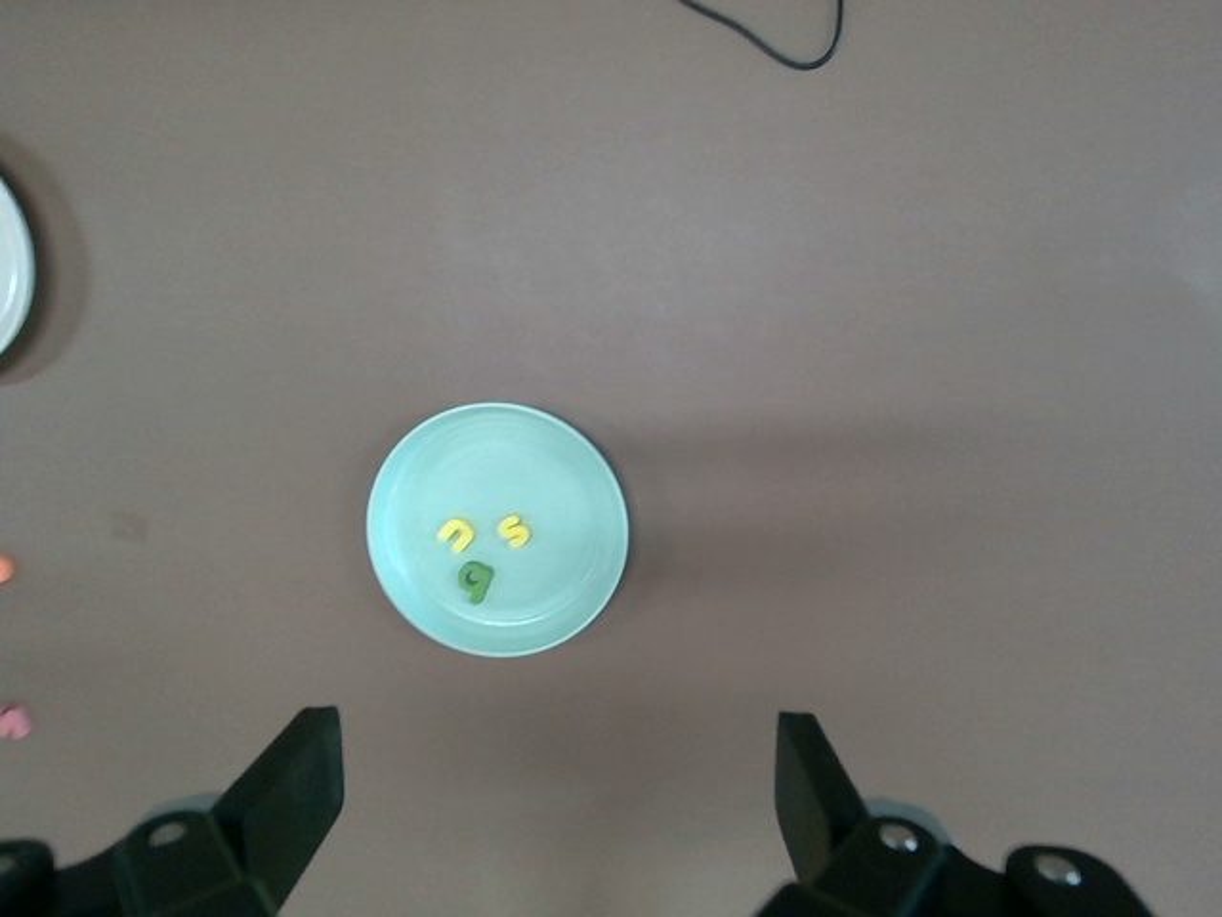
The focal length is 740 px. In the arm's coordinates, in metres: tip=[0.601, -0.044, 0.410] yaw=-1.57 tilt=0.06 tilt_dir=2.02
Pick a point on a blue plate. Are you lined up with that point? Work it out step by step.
Blue plate: at (499, 514)
Where the gripper would land: (624, 463)
Error right in the picture ~ -0.098 m
Error up in the picture ~ -0.039 m
Picture right, in the arm's axes = (cos(yaw), sin(yaw)) = (cos(-1.57), sin(-1.57)) = (0.001, -1.000)
Picture up, in the arm's axes = (-sin(yaw), cos(yaw)) = (1.000, 0.001)
Move = error right * picture right + error up * picture up = -0.098 * (0.001, -1.000) + (-0.039) * (1.000, 0.001) = (-0.039, 0.098) m
Target = tip + move = (0.601, -0.044) + (-0.039, 0.098) = (0.562, 0.054) m
Length of the move = sqrt((-0.039)**2 + 0.098**2) = 0.105 m
Lined up (within 0.02 m)? 0.105 >= 0.02, so no
